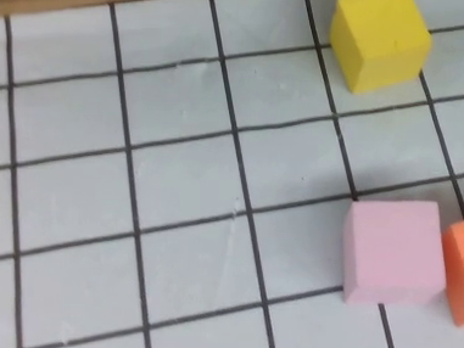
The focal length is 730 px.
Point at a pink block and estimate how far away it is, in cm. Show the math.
Pixel: (393, 258)
Endpoints: (394, 202), (394, 302)
Apparent span = 302 - 202 = 100 px
True span ≈ 4.4 cm
Distance from the camera = focal length × true span / apparent span = 730 × 4.4 / 100 = 32.1 cm
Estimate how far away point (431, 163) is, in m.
0.36
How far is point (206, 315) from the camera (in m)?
0.32
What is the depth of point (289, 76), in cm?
37.5
